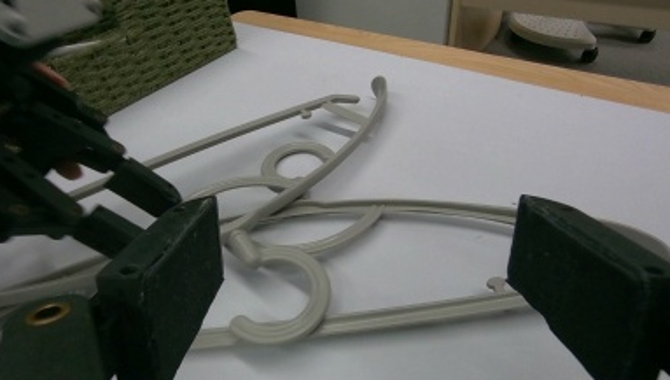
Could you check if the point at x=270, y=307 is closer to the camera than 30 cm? Yes.
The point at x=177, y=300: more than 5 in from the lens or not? No.
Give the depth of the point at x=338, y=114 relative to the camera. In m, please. Looking through the camera, the point at x=338, y=114 is about 0.374 m away.
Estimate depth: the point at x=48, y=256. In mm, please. The distance from the camera to the point at x=48, y=256 is 275 mm.
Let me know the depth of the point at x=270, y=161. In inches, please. The camera is separated from the point at x=270, y=161 by 13.1 in.
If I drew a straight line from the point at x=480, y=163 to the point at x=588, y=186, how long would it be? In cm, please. Between the point at x=480, y=163 and the point at x=588, y=186, the distance is 7.7 cm.
